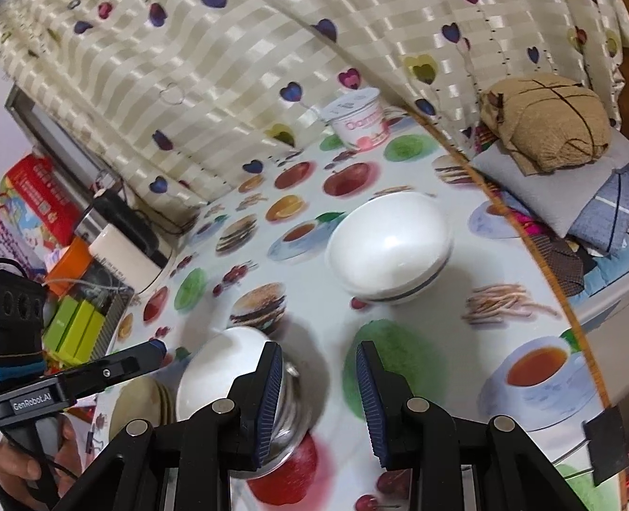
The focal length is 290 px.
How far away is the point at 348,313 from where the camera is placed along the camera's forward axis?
28.2 cm

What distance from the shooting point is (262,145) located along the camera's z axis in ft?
2.023

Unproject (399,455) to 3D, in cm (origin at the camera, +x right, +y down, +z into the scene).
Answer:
(2.2, 5.2, 6.0)

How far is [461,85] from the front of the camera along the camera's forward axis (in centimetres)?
50.6

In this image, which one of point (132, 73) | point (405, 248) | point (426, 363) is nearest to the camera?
point (426, 363)

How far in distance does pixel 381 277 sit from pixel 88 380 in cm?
25.0

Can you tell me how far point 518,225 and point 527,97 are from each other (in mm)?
381

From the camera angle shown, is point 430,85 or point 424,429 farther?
point 430,85

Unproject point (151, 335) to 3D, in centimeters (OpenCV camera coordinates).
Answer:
(-30.2, 14.2, 46.0)

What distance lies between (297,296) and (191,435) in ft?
0.901

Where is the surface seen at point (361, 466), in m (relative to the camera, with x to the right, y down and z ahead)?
(0.036, 0.160, 0.176)

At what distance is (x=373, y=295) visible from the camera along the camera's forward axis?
0.209m

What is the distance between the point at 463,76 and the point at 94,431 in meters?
1.071

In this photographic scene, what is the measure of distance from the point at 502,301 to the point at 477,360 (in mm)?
55

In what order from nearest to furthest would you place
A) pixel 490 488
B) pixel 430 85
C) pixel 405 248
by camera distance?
pixel 490 488
pixel 405 248
pixel 430 85

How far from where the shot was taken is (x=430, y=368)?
8.00 inches

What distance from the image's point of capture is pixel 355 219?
0.277m

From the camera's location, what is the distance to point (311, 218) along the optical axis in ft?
1.402

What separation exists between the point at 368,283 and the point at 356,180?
0.753ft

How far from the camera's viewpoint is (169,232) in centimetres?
72.3

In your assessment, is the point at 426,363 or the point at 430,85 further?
the point at 430,85

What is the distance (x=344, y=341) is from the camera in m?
0.263

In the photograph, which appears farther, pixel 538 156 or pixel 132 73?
pixel 132 73
